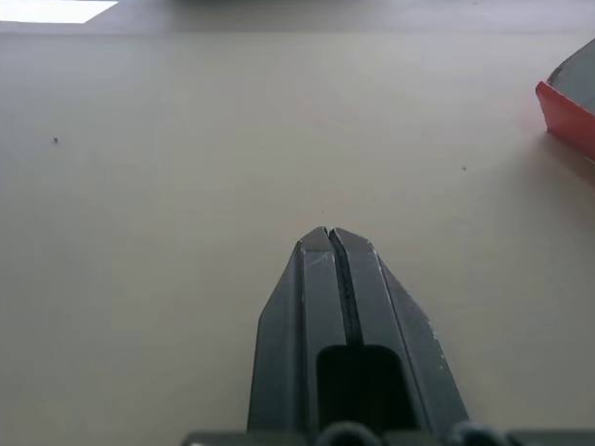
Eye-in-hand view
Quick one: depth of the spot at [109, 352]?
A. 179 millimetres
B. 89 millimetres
B.
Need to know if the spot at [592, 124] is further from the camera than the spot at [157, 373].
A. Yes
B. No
A.
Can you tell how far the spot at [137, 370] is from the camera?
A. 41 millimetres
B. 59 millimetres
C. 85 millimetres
C.
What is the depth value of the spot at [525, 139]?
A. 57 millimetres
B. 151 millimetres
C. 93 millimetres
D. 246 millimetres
B.
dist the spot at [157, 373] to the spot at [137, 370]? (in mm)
5 millimetres.
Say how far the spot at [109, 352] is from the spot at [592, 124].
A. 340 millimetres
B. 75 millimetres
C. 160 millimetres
C.
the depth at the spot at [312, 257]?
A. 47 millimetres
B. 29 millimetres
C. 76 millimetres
C.
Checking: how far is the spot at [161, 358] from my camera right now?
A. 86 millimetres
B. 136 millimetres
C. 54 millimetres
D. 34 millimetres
A.
